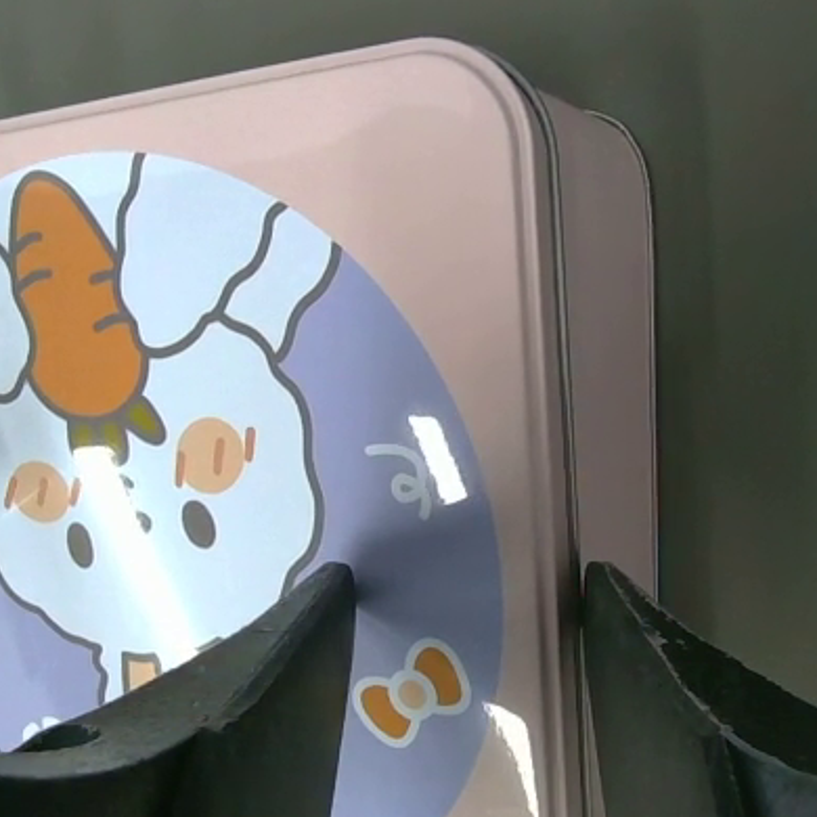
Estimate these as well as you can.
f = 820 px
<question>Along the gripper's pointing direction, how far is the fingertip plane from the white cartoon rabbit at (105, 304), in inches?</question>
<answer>~1.8 in</answer>
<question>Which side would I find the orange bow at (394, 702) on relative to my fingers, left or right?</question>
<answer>Left</answer>
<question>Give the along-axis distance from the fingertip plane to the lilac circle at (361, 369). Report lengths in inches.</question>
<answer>~0.8 in</answer>
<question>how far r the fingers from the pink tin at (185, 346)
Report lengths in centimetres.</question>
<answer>~6.8 cm</answer>
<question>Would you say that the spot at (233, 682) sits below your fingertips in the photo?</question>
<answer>Yes</answer>
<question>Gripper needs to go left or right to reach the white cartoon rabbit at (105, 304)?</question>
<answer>Left</answer>
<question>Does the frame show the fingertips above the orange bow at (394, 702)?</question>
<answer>Yes</answer>
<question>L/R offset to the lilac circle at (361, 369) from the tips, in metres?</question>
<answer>Left 0.018 m</answer>
